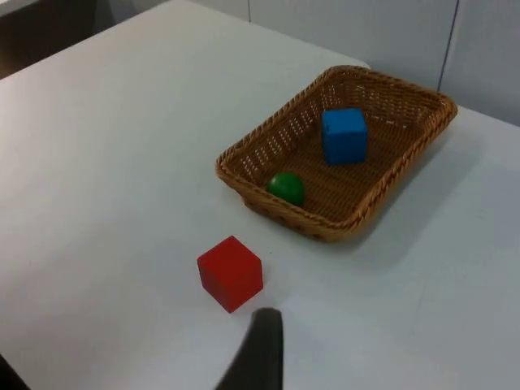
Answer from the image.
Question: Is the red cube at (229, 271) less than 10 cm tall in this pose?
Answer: Yes

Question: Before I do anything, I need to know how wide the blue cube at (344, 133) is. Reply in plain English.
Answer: Approximately 5.6 cm.

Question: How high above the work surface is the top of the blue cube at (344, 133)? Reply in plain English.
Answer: Its top is 7.0 cm up.

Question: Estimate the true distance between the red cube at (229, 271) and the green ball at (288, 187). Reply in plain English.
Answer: It's about 13.2 cm.

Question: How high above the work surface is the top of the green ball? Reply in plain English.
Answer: Its top is 5.3 cm up.

